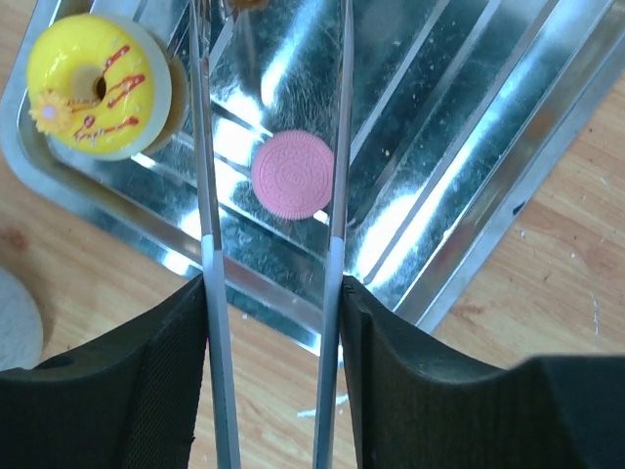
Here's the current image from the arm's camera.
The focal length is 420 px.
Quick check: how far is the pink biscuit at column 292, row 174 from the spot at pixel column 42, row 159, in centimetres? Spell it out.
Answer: fourteen centimetres
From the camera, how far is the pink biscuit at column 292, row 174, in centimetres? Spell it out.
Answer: twenty-two centimetres
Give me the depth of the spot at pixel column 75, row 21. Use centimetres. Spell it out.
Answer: eighteen centimetres
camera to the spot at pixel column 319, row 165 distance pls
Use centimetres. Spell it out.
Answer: twenty-one centimetres
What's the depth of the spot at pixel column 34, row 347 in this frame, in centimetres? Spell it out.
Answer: twenty-two centimetres
